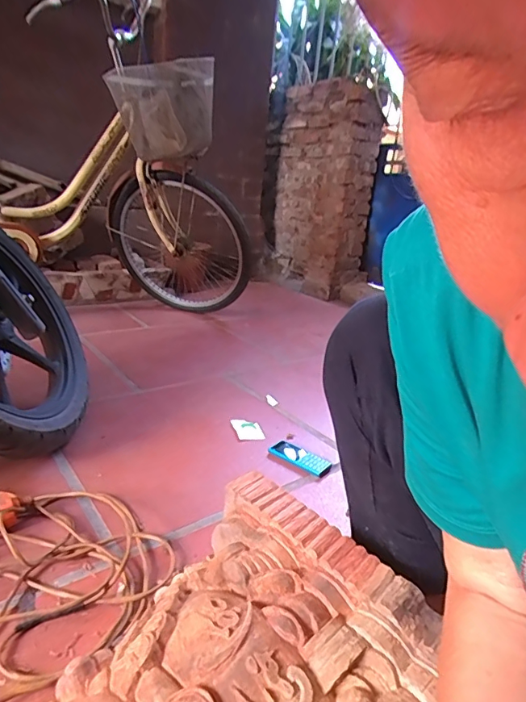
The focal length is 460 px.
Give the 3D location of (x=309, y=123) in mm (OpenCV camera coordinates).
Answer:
(262, -1288, 2604)

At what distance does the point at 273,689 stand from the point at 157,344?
52.88 inches

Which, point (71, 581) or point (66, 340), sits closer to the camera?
point (71, 581)

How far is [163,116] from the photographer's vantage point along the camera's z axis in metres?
1.600

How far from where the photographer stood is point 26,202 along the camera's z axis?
73.91 inches

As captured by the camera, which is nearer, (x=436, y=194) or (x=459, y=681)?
(x=436, y=194)

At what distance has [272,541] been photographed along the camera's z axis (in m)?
0.429

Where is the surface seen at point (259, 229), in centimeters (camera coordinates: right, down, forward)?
(-2.2, -74.0, 280.7)

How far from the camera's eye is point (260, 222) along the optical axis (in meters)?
2.814

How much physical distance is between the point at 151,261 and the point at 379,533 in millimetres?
1922

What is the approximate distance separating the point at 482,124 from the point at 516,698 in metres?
0.302

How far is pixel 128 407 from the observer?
1.105 meters

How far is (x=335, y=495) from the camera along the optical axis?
0.842m

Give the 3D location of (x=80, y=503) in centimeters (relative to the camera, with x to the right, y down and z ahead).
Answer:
(-30.5, 25.3, 76.8)

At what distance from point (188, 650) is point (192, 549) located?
14.80 inches

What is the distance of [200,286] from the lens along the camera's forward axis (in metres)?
2.210

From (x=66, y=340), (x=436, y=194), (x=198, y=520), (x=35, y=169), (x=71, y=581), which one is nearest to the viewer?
(x=436, y=194)

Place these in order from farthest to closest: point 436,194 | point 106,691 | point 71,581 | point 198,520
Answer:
point 198,520 > point 71,581 > point 106,691 > point 436,194

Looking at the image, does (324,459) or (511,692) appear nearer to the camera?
(511,692)

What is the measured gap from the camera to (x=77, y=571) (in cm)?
64.4

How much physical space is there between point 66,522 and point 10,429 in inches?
6.83

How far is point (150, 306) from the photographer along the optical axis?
210.1 cm

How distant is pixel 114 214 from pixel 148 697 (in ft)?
5.882
